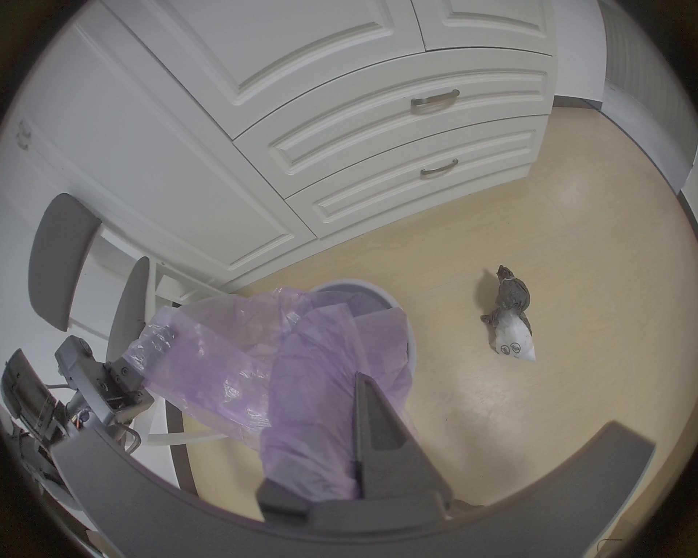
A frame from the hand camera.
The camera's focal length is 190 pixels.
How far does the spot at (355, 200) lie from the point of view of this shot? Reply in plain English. Depth: 0.483 m.
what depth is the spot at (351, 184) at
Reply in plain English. Its depth is about 0.440 m.
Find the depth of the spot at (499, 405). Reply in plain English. 0.312 m or so.
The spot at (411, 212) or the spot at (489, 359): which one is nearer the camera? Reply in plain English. The closer one is the spot at (489, 359).
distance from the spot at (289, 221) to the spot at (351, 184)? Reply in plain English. I get 0.198 m.
